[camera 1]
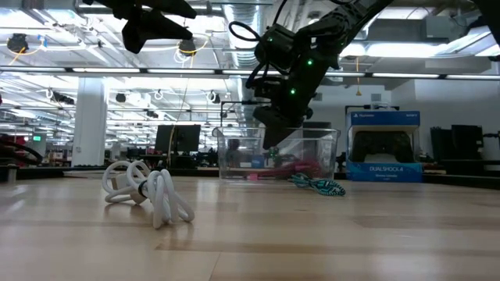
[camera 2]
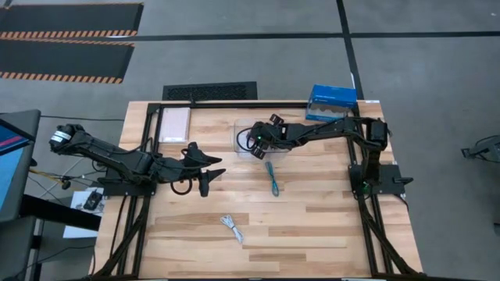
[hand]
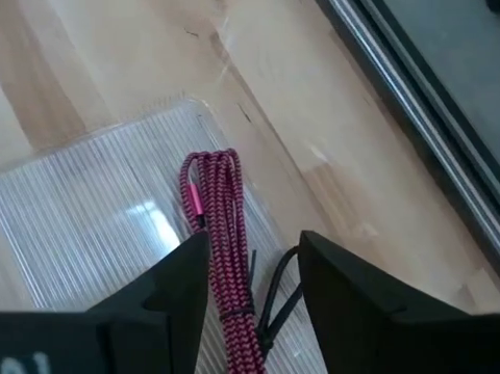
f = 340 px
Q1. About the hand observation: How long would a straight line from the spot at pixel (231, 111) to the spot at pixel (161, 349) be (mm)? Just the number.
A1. 175

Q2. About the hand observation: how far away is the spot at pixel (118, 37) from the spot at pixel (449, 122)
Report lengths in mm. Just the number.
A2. 229

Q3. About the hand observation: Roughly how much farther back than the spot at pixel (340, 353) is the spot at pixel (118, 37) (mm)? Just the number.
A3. 119

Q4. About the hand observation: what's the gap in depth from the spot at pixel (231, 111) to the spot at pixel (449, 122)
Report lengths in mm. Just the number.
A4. 36

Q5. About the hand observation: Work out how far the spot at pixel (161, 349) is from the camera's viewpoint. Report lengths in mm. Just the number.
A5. 53

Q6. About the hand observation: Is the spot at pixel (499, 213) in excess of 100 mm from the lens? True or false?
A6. True

